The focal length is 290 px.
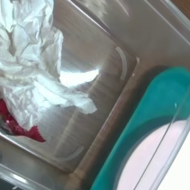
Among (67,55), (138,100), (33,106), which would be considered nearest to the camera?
(33,106)

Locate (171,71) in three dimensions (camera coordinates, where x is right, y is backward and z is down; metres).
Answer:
(0.092, -0.373, -0.029)

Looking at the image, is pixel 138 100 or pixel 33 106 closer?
pixel 33 106

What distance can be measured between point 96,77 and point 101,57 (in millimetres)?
24

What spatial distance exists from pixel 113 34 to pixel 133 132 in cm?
11.9

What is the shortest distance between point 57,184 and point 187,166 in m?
0.20

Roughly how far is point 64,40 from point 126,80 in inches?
3.72

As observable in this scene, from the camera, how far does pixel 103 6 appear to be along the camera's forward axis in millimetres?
312

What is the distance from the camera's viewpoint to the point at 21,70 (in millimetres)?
252

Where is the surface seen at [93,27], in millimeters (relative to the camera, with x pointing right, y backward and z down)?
(-3, -333, -77)

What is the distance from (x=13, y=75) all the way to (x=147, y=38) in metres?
0.16

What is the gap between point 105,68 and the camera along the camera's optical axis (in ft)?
1.14

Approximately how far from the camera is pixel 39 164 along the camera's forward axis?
312mm

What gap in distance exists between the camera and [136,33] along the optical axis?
1.093ft

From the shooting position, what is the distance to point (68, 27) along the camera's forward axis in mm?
319

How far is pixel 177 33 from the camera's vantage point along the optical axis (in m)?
0.28

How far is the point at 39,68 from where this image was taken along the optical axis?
0.26 m

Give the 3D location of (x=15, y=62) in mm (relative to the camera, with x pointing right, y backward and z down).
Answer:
(-72, -256, -29)

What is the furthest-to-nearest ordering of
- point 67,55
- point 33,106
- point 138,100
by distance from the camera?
point 138,100
point 67,55
point 33,106

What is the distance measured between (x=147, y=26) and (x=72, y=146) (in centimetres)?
15.3

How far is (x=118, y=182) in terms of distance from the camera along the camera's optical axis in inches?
13.50

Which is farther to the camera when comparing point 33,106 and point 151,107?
point 151,107
